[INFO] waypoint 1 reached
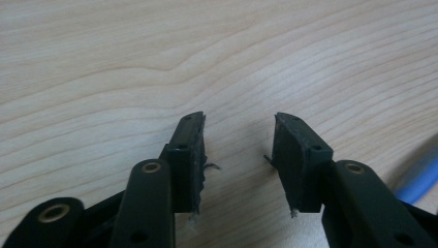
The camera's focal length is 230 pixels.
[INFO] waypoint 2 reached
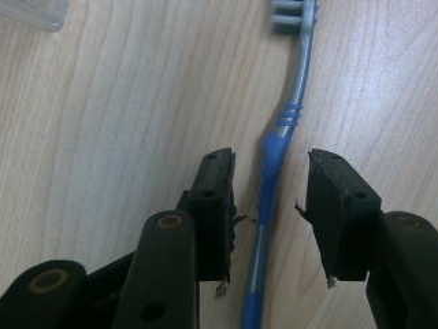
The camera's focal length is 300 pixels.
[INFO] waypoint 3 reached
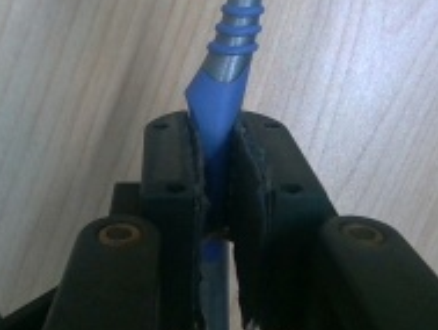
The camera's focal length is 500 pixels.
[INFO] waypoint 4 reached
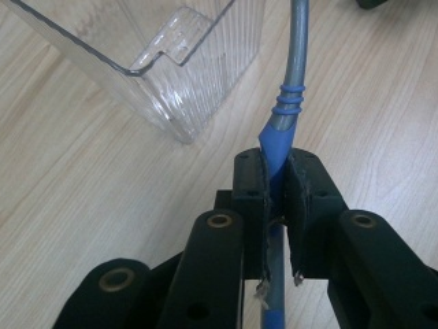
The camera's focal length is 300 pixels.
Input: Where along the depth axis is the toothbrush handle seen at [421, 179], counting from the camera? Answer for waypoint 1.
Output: 100 mm.
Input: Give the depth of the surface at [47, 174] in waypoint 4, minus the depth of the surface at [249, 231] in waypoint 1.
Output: 129 mm.
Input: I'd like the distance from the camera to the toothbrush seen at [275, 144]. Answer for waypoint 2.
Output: 117 mm.
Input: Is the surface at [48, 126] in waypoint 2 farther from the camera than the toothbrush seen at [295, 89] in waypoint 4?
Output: Yep.
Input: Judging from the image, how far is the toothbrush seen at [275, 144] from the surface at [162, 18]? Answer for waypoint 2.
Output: 70 mm.
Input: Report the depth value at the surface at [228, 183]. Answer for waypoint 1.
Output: 105 mm.
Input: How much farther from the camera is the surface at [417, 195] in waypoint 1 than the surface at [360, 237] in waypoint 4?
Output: 34 mm.
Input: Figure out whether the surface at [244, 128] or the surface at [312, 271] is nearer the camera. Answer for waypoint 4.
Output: The surface at [312, 271].
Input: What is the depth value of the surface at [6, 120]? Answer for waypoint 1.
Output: 115 mm.
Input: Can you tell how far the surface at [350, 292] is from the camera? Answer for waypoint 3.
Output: 65 mm.
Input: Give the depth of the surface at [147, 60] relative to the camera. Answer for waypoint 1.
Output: 132 mm.
